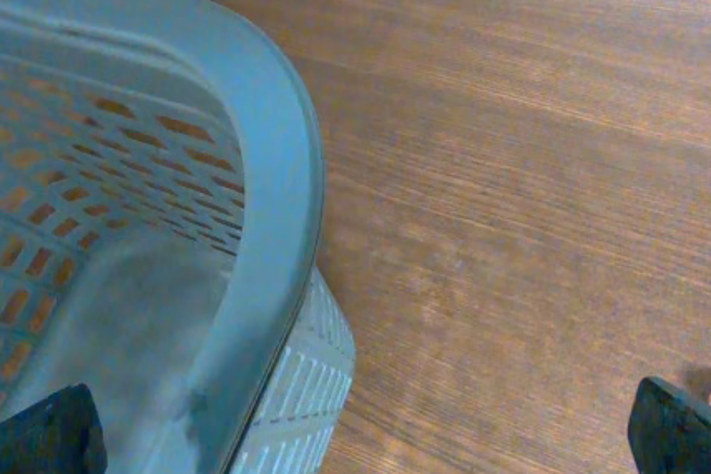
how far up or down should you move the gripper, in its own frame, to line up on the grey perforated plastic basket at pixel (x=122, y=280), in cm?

It's 14.9 cm down in the gripper's frame.

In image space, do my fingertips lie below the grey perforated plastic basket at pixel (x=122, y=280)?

Yes.

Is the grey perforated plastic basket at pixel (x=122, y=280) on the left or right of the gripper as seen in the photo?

Left, as far as I can tell.

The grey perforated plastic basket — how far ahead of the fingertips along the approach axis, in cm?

Approximately 27.7 cm.

